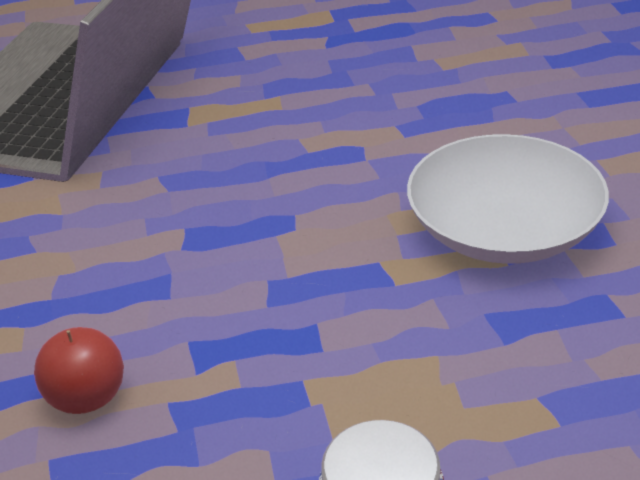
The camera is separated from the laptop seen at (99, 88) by 102.0 centimeters.
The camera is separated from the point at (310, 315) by 87.0 centimeters.
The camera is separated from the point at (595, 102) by 110.5 centimeters.
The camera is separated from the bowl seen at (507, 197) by 97.5 centimeters.
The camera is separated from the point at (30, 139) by 109.0 centimeters.
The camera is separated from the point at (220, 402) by 79.9 centimeters.
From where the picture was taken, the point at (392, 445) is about 60.9 centimeters away.
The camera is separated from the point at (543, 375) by 80.1 centimeters.
